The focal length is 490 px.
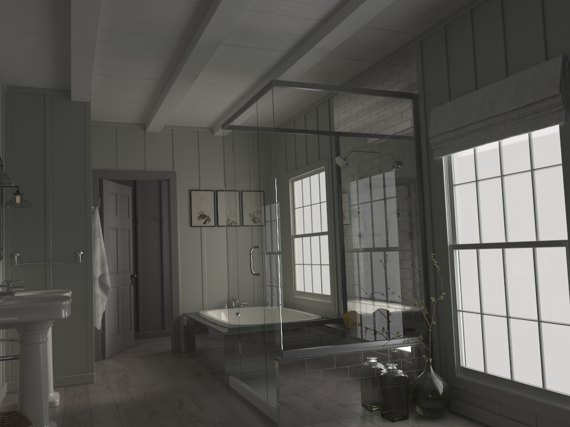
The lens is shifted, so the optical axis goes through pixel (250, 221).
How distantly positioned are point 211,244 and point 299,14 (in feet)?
11.1

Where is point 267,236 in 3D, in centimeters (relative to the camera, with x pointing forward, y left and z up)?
(353, -12, -11)

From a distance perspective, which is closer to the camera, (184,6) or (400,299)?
(184,6)

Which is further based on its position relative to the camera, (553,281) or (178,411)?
(178,411)

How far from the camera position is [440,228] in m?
3.56

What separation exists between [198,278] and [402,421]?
330 centimetres

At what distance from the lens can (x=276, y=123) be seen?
3.41 metres

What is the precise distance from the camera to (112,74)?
4.34 meters

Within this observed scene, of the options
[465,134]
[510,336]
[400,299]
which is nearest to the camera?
[510,336]

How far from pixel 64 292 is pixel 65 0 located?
2.20 meters

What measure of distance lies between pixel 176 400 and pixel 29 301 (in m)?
1.39

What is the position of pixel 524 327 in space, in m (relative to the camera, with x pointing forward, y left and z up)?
(2.94, -1.63, -0.63)

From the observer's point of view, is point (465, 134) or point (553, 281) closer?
point (553, 281)

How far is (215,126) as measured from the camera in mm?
6168

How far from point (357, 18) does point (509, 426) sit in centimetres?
275

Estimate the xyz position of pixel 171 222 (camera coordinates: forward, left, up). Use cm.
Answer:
(599, 96, -1)

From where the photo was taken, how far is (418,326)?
3.69 meters

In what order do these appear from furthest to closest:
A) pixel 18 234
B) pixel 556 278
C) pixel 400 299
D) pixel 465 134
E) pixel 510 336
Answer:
pixel 18 234
pixel 400 299
pixel 465 134
pixel 510 336
pixel 556 278

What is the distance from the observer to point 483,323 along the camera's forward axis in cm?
323

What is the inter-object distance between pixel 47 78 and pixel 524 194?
12.8ft

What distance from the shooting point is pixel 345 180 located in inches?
140

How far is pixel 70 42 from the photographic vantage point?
3.68m

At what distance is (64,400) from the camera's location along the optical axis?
4.08 m
